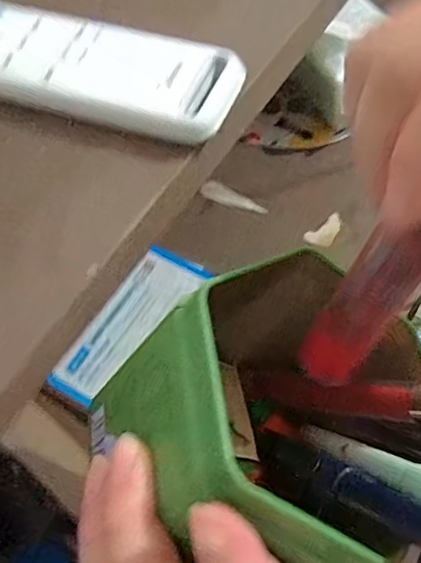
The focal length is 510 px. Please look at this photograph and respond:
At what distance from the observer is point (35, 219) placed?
0.741ft

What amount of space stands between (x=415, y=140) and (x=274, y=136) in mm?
583

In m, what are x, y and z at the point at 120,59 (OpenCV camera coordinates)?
(-0.036, -0.095, 0.240)

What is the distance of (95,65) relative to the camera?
24.0 centimetres

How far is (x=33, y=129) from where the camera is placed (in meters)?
0.25

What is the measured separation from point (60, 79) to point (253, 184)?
17.87 inches

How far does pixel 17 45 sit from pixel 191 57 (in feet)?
0.27

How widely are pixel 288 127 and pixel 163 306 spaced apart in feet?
0.94

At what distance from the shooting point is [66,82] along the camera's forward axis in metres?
0.24

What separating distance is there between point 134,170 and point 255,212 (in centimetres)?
41.6

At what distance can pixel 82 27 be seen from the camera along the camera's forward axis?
0.25 meters

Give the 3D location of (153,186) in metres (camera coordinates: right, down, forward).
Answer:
(-0.021, -0.038, 0.220)

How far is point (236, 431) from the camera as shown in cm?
21.3

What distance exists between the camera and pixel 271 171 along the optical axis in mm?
665

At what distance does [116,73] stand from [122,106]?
20 millimetres

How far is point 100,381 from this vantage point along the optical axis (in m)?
0.56

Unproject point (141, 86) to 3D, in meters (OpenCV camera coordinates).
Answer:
(-0.026, -0.081, 0.230)

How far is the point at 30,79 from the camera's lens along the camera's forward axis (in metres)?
0.24
